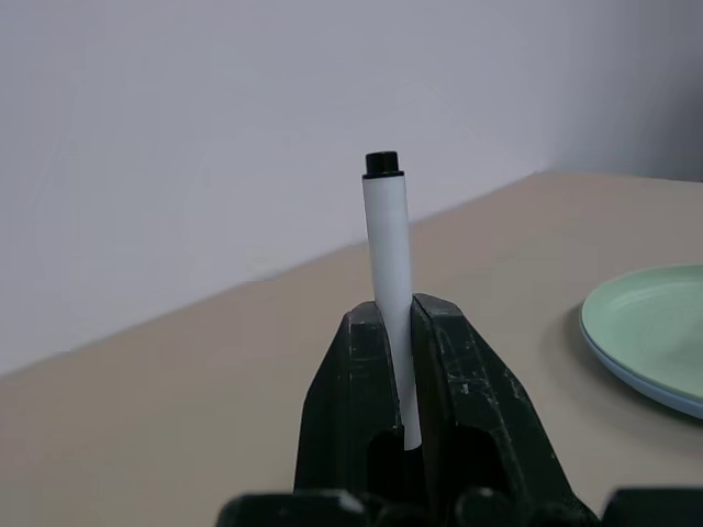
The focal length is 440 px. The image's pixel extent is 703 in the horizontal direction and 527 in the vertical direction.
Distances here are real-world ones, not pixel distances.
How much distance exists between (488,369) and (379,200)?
0.040 m

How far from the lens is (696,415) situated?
0.256 metres

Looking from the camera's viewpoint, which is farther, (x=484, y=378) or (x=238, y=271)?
(x=238, y=271)

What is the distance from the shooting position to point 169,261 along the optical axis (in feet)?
1.801

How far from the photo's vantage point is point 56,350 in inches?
19.86

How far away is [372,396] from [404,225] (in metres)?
0.041

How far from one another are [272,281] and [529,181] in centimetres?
52.7

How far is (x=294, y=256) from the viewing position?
0.643 meters

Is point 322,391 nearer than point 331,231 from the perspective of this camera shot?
Yes

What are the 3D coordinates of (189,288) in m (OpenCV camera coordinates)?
(-0.214, 0.029, 0.571)

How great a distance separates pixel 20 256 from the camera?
0.464 metres

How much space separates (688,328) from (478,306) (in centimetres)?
17.1

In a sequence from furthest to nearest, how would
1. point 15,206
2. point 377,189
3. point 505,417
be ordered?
point 15,206, point 377,189, point 505,417

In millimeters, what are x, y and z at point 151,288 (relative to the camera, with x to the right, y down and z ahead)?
(-253, 28, 545)

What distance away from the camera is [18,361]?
487 mm

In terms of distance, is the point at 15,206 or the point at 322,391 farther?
the point at 15,206

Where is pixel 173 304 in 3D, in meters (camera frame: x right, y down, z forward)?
(-0.233, 0.050, 0.564)

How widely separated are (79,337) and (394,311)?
543 mm

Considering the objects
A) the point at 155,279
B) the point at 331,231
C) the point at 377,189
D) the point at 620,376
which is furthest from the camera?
the point at 331,231

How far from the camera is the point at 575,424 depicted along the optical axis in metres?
0.285

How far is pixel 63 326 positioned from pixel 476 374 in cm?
56.5

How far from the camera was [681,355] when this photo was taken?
0.316m

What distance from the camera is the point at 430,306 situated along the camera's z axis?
0.088m
